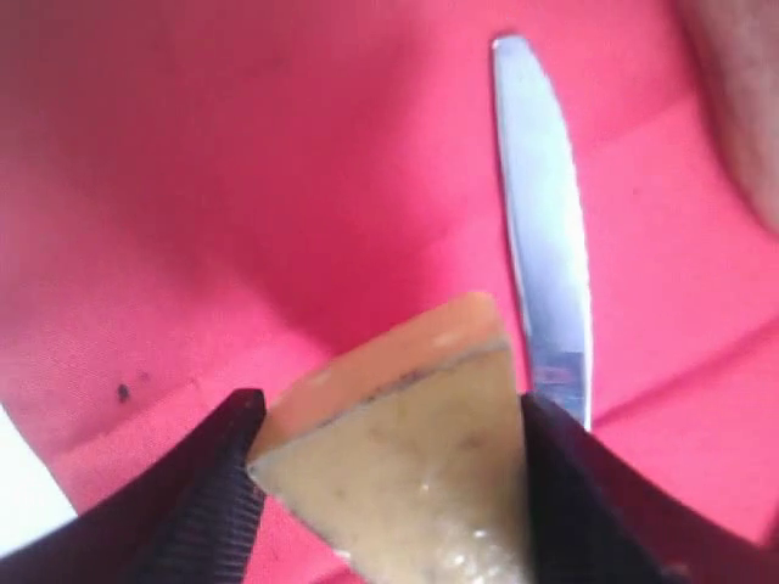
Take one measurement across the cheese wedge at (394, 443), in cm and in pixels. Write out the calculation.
Real span ≈ 4.5 cm
Edge pixels: (250, 453), (522, 436)
Apparent span = √((522 − 250)² + (453 − 436)²) = 273 px
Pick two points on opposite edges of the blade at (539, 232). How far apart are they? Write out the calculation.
Real span ≈ 1.7 cm
Edge pixels: (509, 236), (583, 228)
Apparent span = √((583 − 509)² + (236 − 228)²) = 74 px
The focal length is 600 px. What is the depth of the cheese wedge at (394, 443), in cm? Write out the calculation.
Depth = focal length × real span / apparent span = 600 × 4.5 / 273 = 9.9 cm
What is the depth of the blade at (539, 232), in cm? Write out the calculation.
Depth = focal length × real span / apparent span = 600 × 1.7 / 74 = 13.8 cm
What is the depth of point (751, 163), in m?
0.135
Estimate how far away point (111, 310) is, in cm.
14.7
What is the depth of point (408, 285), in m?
0.145
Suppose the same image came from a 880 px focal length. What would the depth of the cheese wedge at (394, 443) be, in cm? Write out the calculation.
Depth = focal length × real span / apparent span = 880 × 4.5 / 273 = 14.5 cm
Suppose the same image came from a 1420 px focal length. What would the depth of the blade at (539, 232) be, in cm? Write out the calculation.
Depth = focal length × real span / apparent span = 1420 × 1.7 / 74 = 32.6 cm
